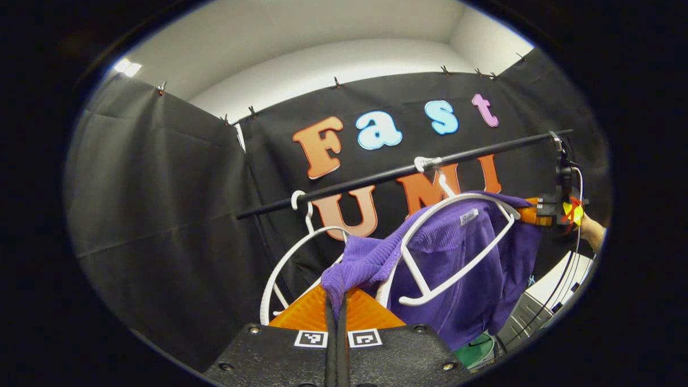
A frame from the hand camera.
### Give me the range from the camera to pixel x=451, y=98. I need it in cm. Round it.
About 83 cm

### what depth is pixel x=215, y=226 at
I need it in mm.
About 509 mm

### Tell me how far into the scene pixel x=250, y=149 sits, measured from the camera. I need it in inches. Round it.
About 35 in

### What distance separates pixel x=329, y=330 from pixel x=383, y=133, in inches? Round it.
About 37 in

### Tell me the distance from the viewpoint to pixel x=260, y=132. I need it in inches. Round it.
About 35 in

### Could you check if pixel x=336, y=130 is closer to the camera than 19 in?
No

